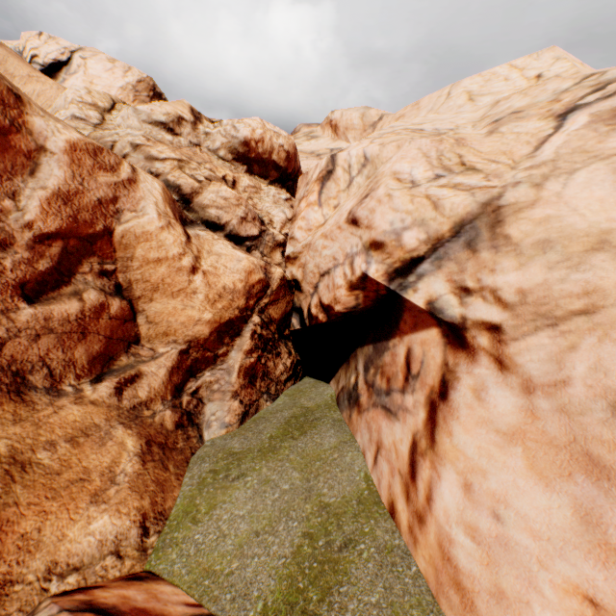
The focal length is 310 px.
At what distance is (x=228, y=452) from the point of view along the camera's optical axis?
8.64 meters

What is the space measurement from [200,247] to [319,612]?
7.84 metres

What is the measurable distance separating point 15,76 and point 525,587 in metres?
21.8

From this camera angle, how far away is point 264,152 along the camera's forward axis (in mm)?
11703

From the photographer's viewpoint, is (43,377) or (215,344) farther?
(215,344)

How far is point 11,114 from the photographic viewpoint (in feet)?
17.2

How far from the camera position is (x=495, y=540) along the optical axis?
412 cm

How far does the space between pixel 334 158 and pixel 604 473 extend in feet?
31.1

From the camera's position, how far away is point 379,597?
4.89m

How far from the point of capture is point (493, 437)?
175 inches

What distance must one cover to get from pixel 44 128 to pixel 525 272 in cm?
869

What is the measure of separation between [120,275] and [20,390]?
9.52 ft

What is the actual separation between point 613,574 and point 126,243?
9185 mm

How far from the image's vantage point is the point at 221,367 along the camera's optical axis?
956cm

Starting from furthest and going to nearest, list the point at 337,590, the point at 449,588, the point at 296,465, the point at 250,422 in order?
the point at 250,422 > the point at 296,465 > the point at 337,590 > the point at 449,588

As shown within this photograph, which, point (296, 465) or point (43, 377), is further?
point (296, 465)

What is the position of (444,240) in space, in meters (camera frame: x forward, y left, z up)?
(6.07, -2.68, 1.34)

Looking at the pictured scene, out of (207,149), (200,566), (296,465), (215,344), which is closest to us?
(200,566)

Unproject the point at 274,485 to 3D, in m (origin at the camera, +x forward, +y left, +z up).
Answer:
(7.36, 0.79, -4.24)

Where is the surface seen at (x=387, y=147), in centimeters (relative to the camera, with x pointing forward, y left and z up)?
(879, -227, 457)

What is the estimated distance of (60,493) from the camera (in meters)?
5.36

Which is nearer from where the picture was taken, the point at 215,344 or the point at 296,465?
the point at 296,465

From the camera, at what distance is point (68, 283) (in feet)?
21.1
